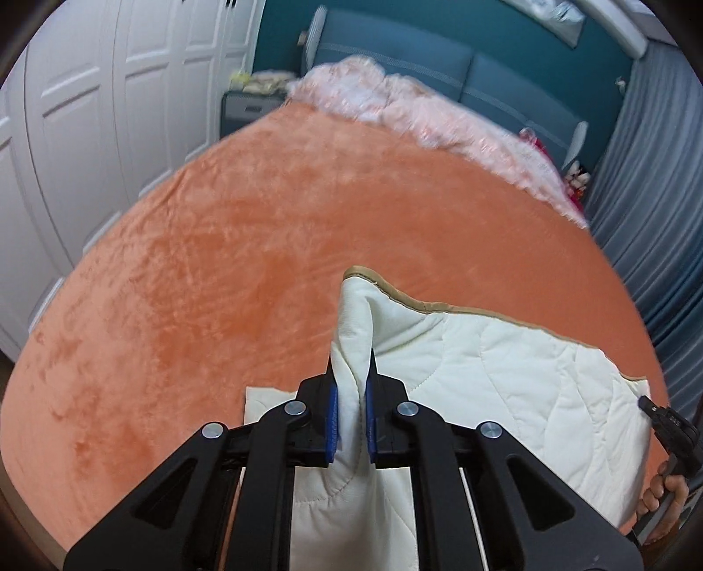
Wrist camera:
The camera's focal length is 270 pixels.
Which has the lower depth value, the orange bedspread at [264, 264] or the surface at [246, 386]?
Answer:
The surface at [246, 386]
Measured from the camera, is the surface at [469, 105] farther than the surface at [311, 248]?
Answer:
Yes
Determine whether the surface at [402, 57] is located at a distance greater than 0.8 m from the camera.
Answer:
Yes
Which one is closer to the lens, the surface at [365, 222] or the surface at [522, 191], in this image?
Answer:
The surface at [365, 222]
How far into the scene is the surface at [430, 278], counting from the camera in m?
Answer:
About 0.437 m
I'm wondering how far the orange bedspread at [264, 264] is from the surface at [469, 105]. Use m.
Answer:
About 1.608 m
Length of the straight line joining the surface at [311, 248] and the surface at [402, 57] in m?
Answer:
About 1.481 m
